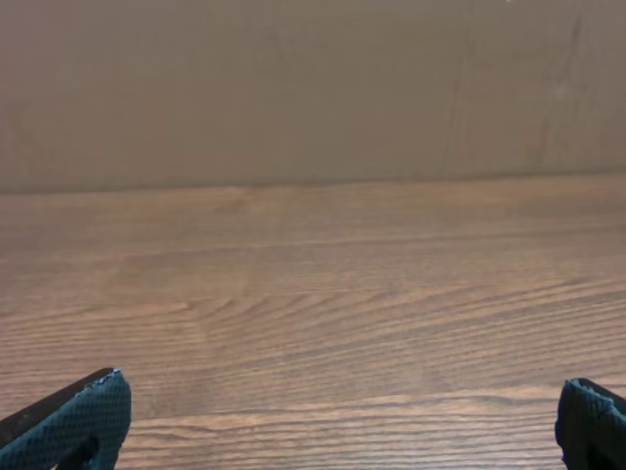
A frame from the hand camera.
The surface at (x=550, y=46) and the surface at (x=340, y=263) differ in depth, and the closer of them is the surface at (x=340, y=263).
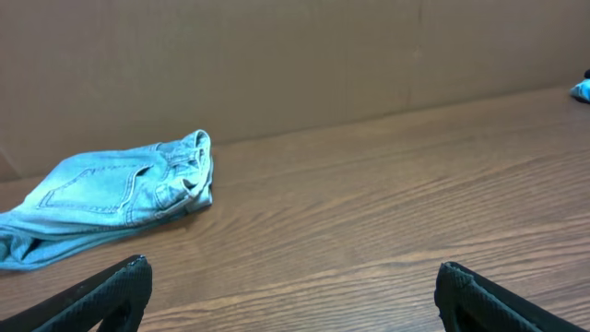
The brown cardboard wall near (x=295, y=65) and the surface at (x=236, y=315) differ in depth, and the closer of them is the surface at (x=236, y=315).
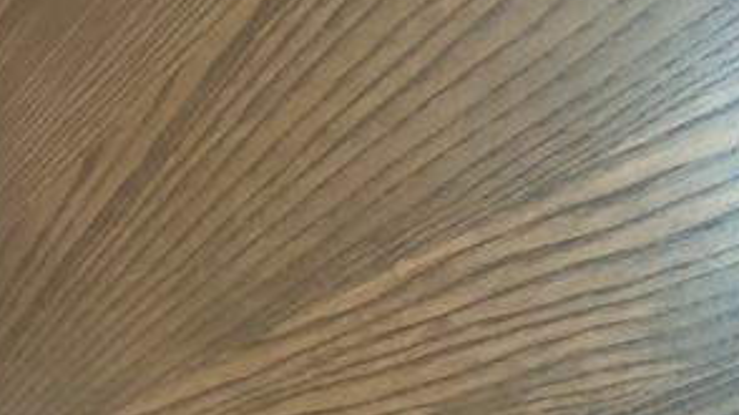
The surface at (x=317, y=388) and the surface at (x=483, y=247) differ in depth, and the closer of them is the surface at (x=483, y=247).
